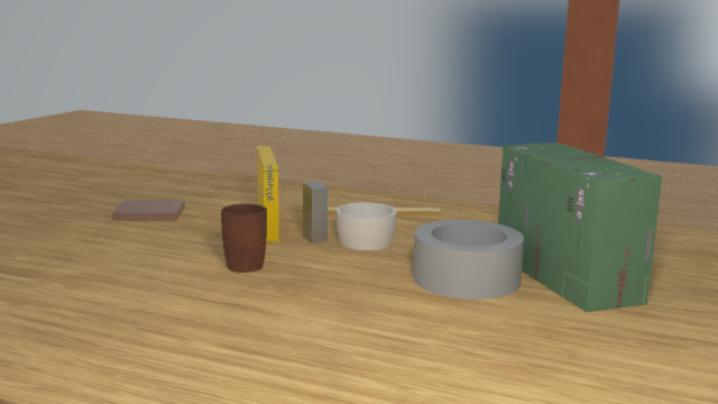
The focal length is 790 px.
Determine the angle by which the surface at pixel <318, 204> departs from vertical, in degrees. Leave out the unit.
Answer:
0
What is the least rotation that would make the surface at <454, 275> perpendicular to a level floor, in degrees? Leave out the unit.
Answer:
0
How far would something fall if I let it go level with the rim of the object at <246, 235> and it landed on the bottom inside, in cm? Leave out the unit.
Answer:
5.8
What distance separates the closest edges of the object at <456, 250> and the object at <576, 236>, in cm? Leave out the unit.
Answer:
1.2
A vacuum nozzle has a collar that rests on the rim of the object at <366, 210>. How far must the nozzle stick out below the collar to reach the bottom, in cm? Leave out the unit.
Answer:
3.4
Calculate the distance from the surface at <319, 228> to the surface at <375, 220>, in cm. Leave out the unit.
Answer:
7.3
